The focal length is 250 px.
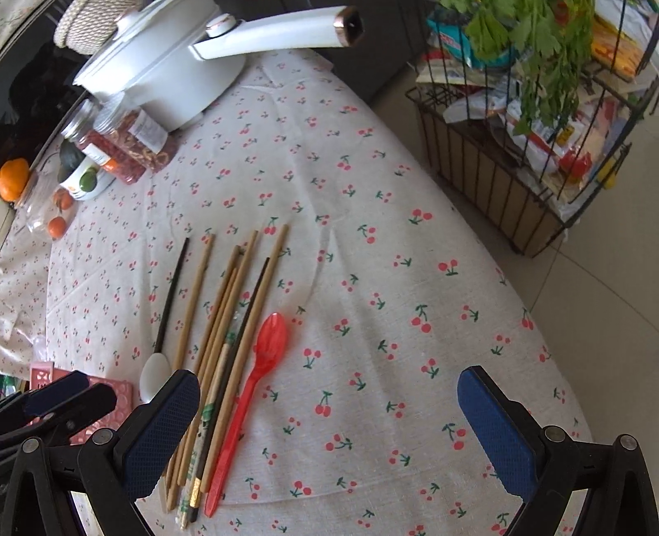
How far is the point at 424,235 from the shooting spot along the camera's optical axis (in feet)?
0.697

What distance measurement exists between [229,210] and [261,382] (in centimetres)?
16.9

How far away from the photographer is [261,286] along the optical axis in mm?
240

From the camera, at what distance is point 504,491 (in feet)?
0.439

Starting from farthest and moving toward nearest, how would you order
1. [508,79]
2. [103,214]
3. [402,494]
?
[103,214], [508,79], [402,494]

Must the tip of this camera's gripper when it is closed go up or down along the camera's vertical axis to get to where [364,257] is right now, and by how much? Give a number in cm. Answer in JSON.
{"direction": "up", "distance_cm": 5.1}

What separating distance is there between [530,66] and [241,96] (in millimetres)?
360

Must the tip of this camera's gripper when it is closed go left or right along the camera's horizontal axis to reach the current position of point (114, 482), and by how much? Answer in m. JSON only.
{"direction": "left", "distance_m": 0.051}

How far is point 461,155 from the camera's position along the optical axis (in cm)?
40.3

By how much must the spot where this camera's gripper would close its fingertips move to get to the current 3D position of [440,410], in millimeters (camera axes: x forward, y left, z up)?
(39, -67, -46)

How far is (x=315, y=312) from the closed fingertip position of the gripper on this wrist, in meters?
0.095

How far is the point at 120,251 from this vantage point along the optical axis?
1.087 feet

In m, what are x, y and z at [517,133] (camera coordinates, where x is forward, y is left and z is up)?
(0.187, -0.147, 0.113)

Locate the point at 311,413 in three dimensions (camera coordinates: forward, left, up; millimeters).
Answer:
(197, 14, -94)

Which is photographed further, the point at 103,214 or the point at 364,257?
the point at 103,214

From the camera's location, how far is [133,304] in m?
0.292

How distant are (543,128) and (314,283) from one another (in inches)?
10.66

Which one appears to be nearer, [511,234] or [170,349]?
[170,349]

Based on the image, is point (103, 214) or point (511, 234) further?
point (511, 234)

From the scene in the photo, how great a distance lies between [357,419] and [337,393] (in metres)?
0.022

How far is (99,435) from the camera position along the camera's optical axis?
0.060 metres

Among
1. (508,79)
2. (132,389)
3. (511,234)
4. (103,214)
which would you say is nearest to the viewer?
(508,79)

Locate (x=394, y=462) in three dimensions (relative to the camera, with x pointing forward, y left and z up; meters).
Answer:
(0.165, -0.040, -0.117)

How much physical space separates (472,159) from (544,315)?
0.297 m

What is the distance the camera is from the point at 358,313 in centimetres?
21.1

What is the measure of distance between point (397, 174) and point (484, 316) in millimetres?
132

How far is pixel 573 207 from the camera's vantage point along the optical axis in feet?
0.886
